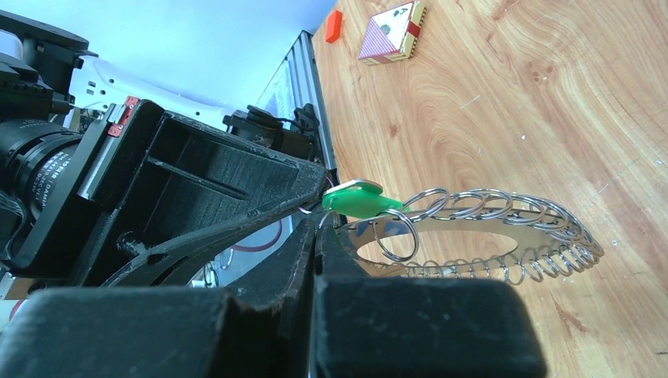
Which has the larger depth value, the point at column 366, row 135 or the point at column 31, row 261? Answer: The point at column 366, row 135.
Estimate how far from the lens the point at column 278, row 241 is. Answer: ~60.3 cm.
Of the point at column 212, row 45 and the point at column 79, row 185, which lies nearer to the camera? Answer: The point at column 79, row 185.
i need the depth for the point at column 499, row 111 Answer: ~30.7 cm.
